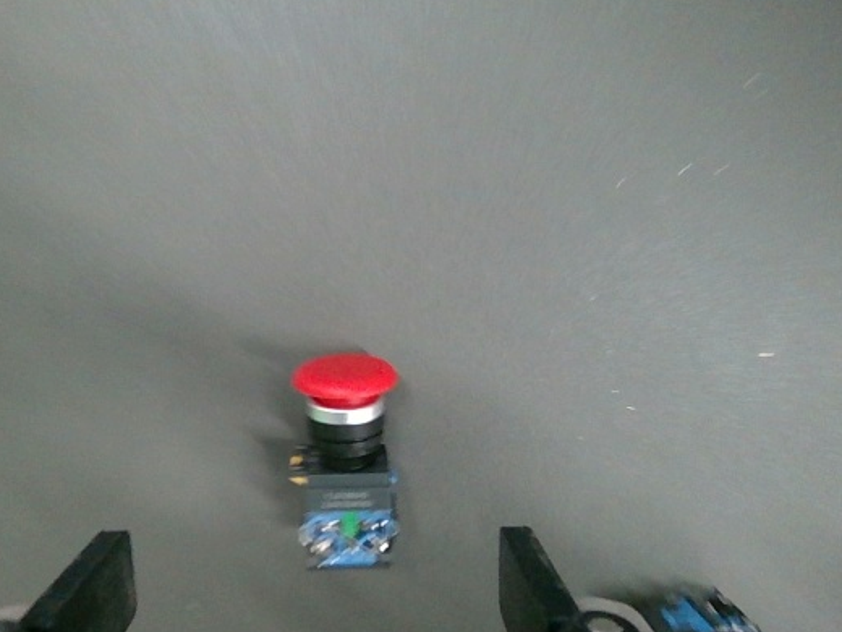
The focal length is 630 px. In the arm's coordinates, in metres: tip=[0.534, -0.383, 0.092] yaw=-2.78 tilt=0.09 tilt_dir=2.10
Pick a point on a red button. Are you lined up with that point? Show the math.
Red button: at (345, 465)
Going straight down, the gripper lands at: (327, 469)
Offset right in the picture: about 0.007 m
Offset up in the picture: about 0.001 m
Picture right, in the arm's axes = (cos(yaw), sin(yaw)) = (cos(-2.78), sin(-2.78)) = (-0.935, -0.354)
Picture up, in the arm's axes = (-sin(yaw), cos(yaw)) = (0.354, -0.935)
Move = offset right * picture right + offset up * picture up = 0.007 * (-0.935, -0.354) + 0.001 * (0.354, -0.935) = (-0.006, -0.003) m
New position = tip + move = (0.534, -0.383) + (-0.006, -0.003) = (0.528, -0.386) m
Distance to move = sqrt((-0.006)^2 + (-0.003)^2) = 0.007 m
Lined up (within 0.02 m)? 0.007 < 0.02, so yes
